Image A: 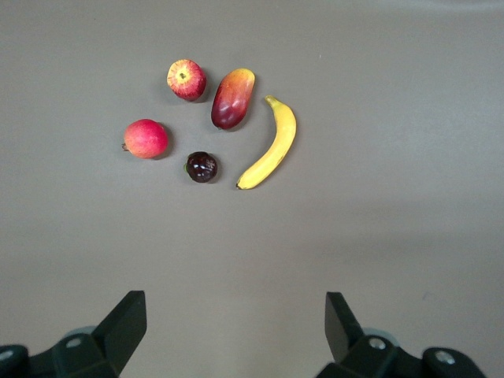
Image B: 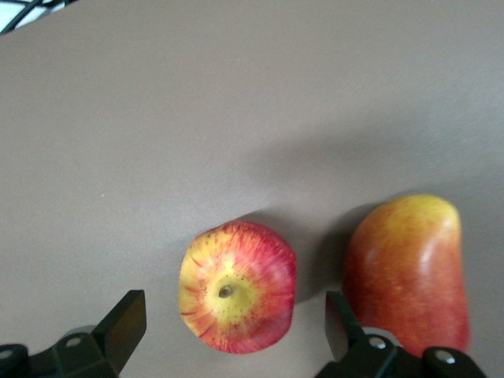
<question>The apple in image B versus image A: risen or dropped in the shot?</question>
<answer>dropped</answer>
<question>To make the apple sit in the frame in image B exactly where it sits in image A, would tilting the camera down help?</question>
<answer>yes</answer>
